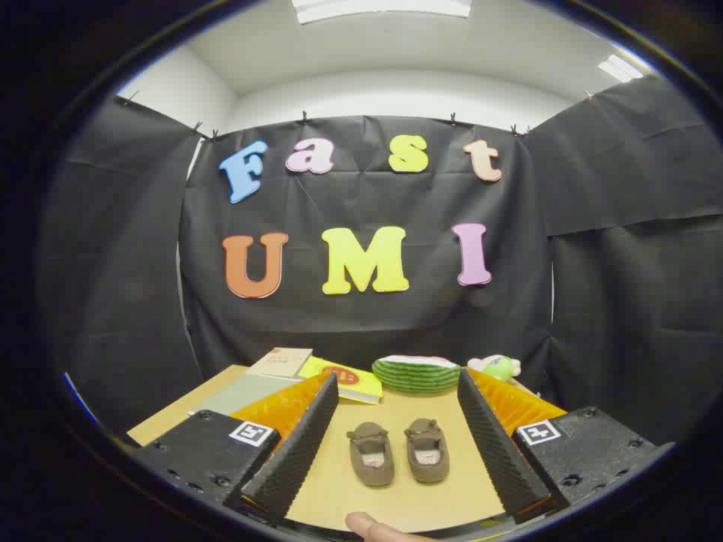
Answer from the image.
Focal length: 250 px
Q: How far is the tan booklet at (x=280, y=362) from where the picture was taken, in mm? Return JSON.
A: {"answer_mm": 762}
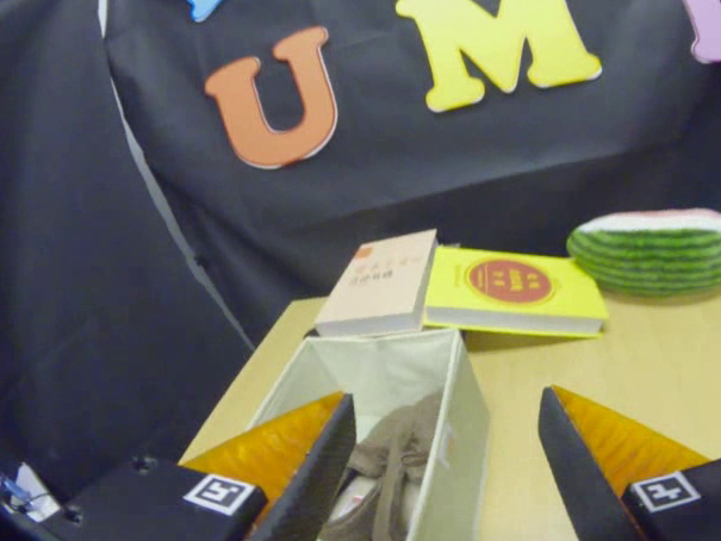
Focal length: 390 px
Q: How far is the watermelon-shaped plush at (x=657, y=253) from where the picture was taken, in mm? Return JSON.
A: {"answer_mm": 435}
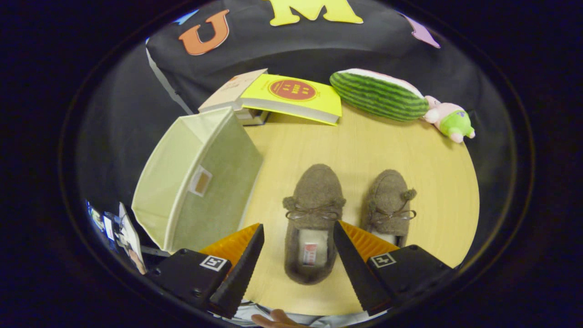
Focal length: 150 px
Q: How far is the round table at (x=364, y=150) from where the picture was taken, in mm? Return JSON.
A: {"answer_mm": 327}
